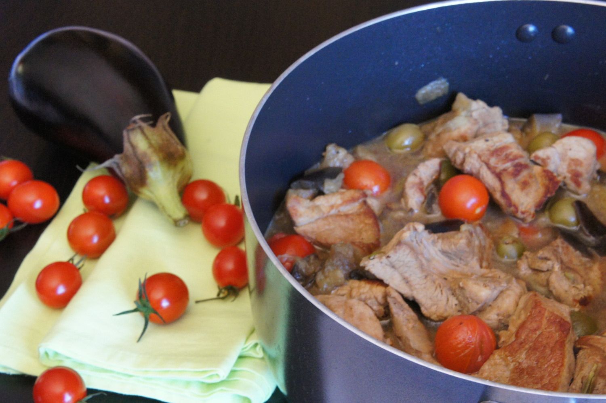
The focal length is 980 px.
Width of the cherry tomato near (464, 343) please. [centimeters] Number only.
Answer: 2.5
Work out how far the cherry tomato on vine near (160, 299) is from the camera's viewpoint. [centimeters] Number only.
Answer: 48.4
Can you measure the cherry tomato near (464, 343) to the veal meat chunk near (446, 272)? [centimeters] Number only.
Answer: 5.9
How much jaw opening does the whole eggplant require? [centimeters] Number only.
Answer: 9.4
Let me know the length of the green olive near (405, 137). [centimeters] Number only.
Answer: 2.3
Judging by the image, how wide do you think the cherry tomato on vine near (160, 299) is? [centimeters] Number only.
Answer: 2.6
